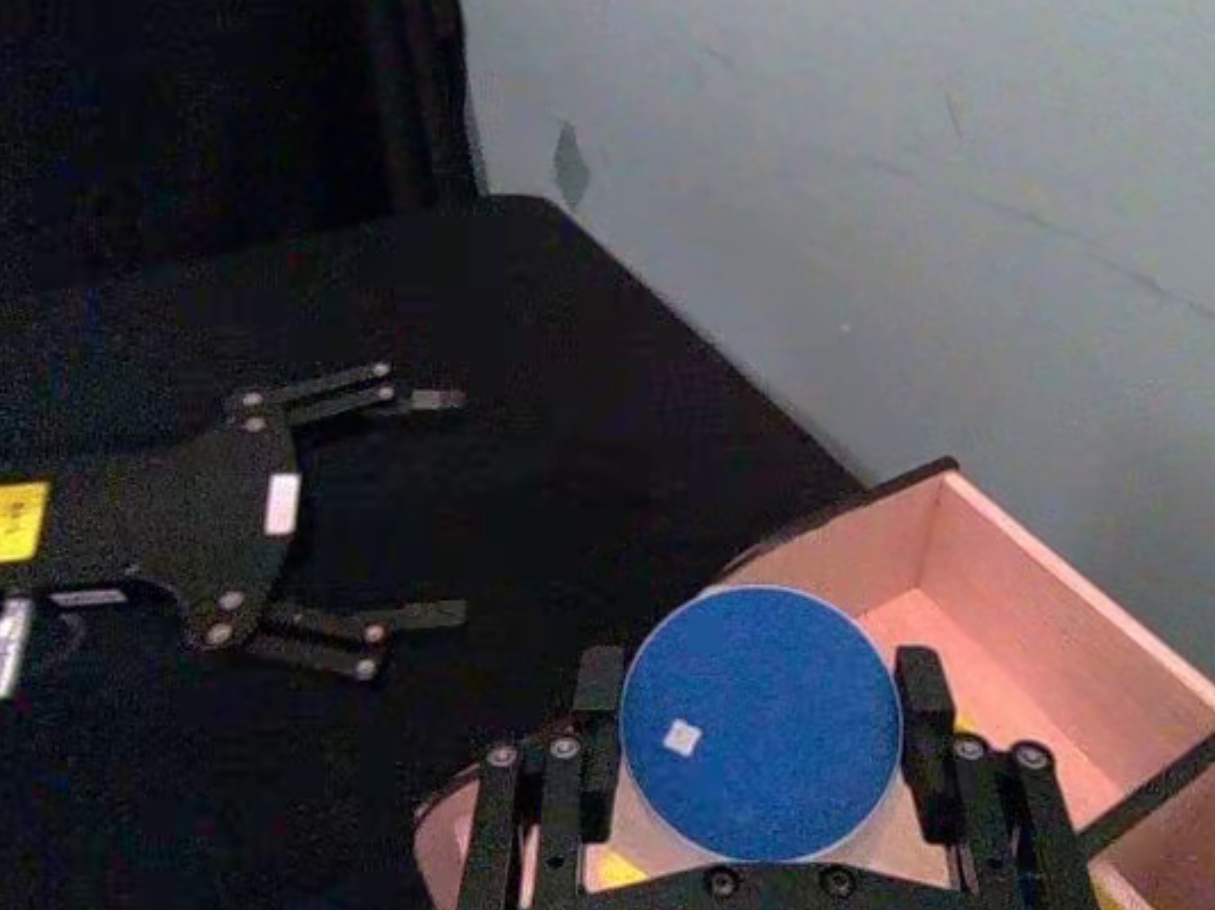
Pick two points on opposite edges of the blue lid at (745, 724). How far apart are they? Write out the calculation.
Actual span ≈ 4.7 cm
Edges: (620, 724), (899, 724)
Span in pixels = 899 - 620 = 279 px
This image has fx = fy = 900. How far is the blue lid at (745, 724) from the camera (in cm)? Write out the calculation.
Distance = focal length * actual span / span in pixels = 900 * 4.7 / 279 = 15.2 cm
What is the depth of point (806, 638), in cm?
15.8
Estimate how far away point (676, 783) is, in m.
0.147
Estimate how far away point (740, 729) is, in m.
0.150
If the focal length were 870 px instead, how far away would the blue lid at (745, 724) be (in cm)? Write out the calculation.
Distance = focal length * actual span / span in pixels = 870 * 4.7 / 279 = 14.7 cm
